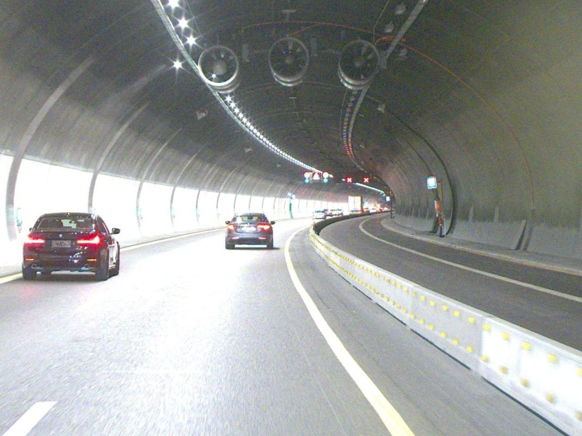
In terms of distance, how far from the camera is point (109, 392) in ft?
44.6

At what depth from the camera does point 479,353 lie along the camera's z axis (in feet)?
50.3

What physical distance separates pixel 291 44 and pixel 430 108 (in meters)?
20.4

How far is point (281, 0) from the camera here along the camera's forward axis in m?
52.1

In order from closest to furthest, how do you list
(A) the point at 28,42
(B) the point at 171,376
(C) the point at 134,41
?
(B) the point at 171,376, (A) the point at 28,42, (C) the point at 134,41

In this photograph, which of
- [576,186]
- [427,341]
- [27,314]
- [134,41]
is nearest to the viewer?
[427,341]

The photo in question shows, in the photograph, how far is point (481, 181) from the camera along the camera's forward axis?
3140 inches

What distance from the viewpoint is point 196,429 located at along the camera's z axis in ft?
37.6

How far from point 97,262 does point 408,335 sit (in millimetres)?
14075

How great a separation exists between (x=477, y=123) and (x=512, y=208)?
394 centimetres

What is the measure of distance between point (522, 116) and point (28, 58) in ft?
73.9

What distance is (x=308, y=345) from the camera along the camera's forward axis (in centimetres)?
1844

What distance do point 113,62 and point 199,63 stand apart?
12.1m

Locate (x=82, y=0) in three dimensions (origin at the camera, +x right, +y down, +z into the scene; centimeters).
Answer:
(-480, -499, 3781)

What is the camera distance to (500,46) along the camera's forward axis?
4891 centimetres

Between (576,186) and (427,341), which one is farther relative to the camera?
(576,186)

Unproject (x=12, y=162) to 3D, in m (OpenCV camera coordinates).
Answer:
(-7.65, -1.51, 45.06)

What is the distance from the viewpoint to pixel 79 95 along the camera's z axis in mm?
49409

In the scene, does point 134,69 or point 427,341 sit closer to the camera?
point 427,341

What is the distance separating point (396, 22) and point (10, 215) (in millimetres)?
15635

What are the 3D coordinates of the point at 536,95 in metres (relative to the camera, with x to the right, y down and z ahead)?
(7.58, -3.77, 51.24)

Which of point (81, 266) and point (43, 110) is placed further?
point (43, 110)

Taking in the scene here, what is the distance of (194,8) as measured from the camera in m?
49.0
